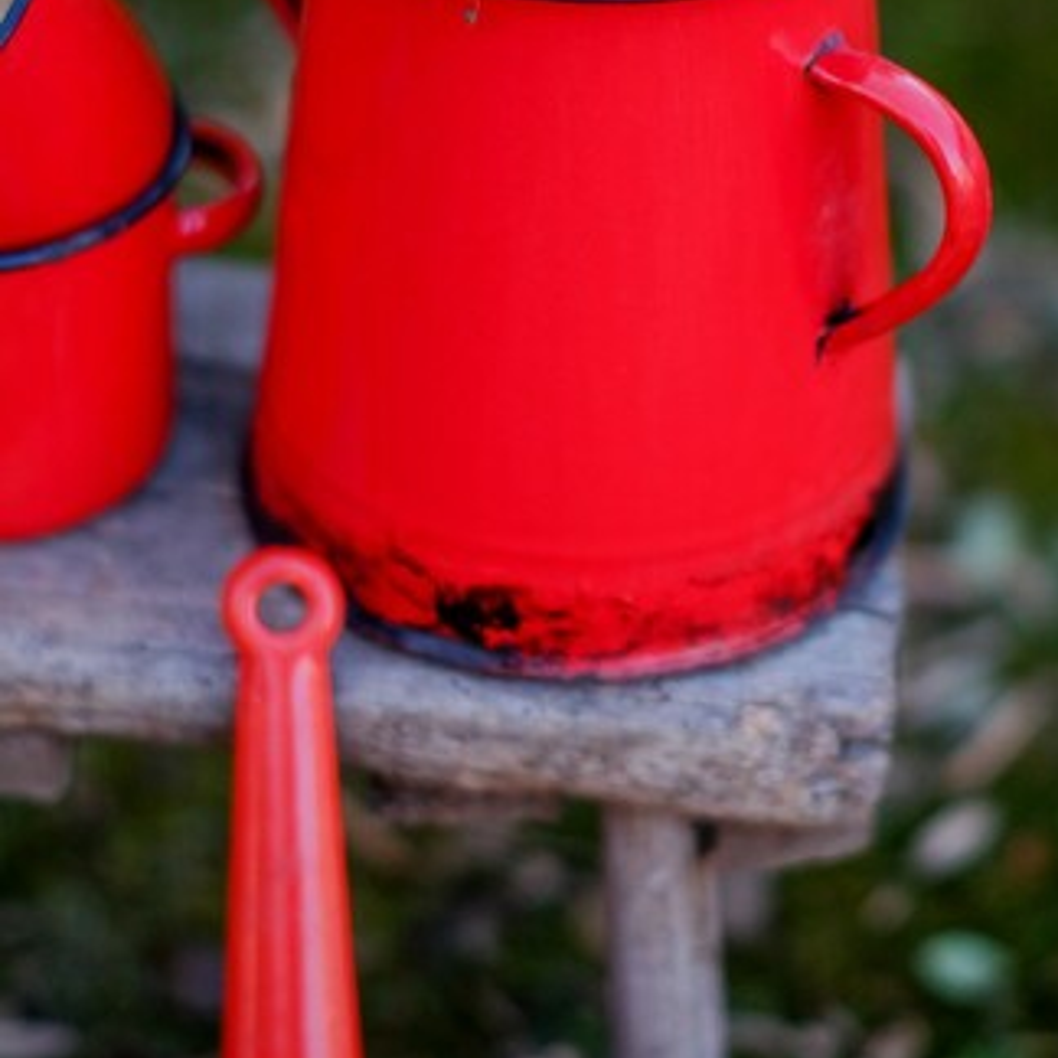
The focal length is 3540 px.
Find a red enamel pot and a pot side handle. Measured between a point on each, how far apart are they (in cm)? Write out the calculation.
Red enamel pot: pixel (592, 161), depth ≈ 86.8 cm
Pot side handle: pixel (948, 174), depth ≈ 86.4 cm
Gap across the image ≈ 8.7 cm
Depth gap = 86.8 - 86.4 = 0.4 cm
Straight-line distance = sqrt(gap across the image^2 + depth gap^2) = sqrt(8.7^2 + 0.4^2) = 8.7 cm
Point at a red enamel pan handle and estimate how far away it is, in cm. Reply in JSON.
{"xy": [292, 915], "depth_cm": 88.5}
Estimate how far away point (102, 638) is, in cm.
94.1
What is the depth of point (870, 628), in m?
0.96
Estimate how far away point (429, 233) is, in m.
0.88
